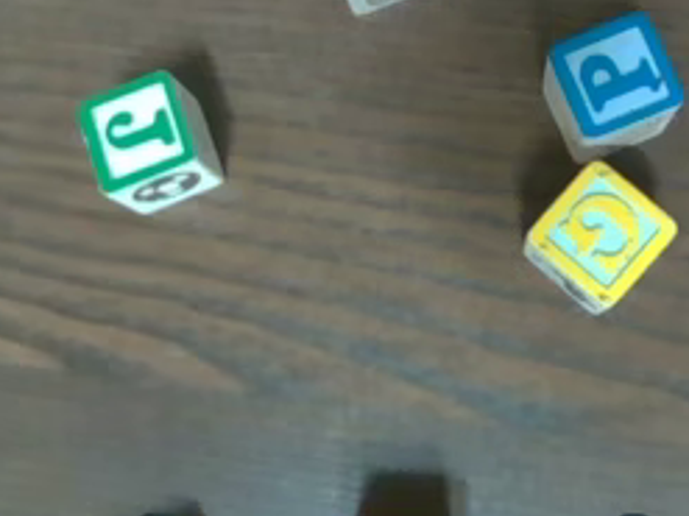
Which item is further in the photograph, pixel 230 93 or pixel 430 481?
pixel 230 93

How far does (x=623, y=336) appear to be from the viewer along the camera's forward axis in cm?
26.8

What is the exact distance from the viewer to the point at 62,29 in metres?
0.308

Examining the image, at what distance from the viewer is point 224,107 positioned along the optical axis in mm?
296

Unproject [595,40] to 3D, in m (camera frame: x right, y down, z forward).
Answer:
(0.070, -0.061, 0.250)

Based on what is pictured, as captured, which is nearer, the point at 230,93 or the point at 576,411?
the point at 576,411

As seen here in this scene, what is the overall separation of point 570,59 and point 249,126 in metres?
0.104

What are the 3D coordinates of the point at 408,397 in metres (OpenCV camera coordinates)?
(0.020, 0.042, 0.275)

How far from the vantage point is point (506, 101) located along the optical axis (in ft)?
0.927

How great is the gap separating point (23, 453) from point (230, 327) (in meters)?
0.077

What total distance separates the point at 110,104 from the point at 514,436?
155 mm

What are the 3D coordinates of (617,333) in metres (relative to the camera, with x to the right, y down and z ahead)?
(0.082, 0.023, 0.268)

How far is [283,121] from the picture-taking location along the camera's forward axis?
292 millimetres

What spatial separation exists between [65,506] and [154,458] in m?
0.032

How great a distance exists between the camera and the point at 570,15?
283 mm

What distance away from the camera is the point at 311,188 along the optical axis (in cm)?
28.8

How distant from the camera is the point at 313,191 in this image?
0.945ft

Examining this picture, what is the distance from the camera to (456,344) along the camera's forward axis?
275 millimetres

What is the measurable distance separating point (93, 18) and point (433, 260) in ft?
0.463

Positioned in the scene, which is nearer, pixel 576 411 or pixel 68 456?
pixel 576 411

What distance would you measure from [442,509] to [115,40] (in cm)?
18.4
